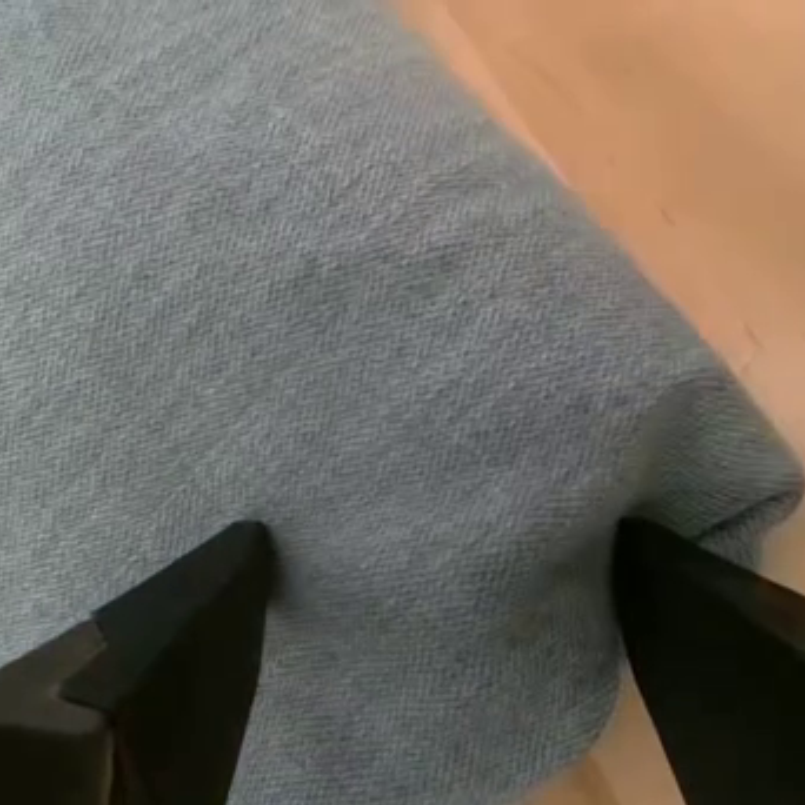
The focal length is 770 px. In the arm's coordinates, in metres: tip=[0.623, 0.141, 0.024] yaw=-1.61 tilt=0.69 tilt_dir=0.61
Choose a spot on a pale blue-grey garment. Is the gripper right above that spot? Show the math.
Pale blue-grey garment: pixel (95, 278)
Going straight down, the gripper lands at: (444, 555)
Offset right in the picture: about -0.054 m
Offset up in the picture: about 0.045 m
Picture right, in the arm's axes = (cos(yaw), sin(yaw)) = (cos(-1.61), sin(-1.61)) = (-0.039, -0.999)
Picture up, in the arm's axes = (-sin(yaw), cos(yaw)) = (0.999, -0.039)
Move = offset right * picture right + offset up * picture up = -0.054 * (-0.039, -0.999) + 0.045 * (0.999, -0.039) = (0.047, 0.052) m
Goal = tip + move = (0.623, 0.141) + (0.047, 0.052) = (0.670, 0.193) m
Distance to move = sqrt(0.047^2 + 0.052^2) = 0.070 m
Lined up (within 0.02 m)? 0.070 >= 0.02, so no
